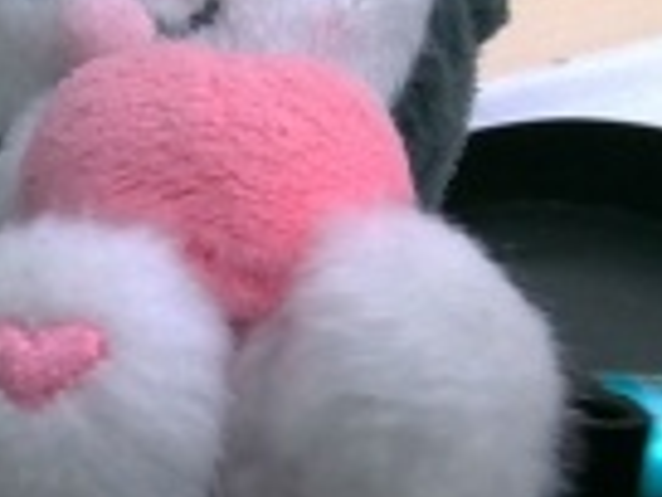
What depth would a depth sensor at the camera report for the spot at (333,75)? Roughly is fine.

3 in.

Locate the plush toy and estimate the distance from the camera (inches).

(216,182), 3 in

